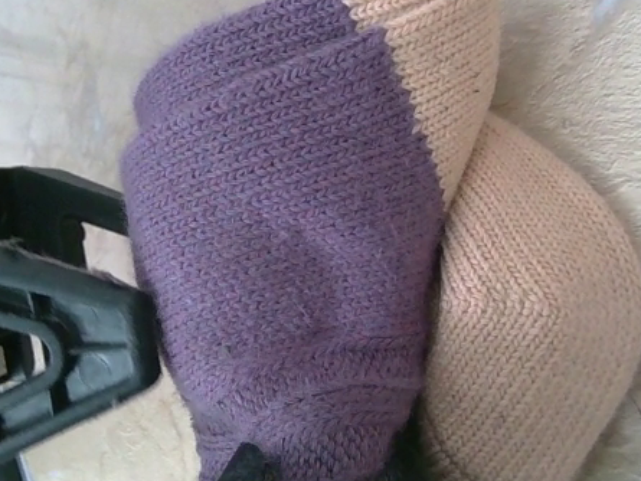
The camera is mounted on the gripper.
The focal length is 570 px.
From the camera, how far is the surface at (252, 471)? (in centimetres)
7.2 cm
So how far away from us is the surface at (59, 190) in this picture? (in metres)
0.140 m
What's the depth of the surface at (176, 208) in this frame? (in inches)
3.1 in
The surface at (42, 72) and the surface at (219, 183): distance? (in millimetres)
303 mm
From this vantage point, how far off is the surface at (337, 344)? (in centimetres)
7.7 cm
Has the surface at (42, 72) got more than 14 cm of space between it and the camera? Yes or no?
yes
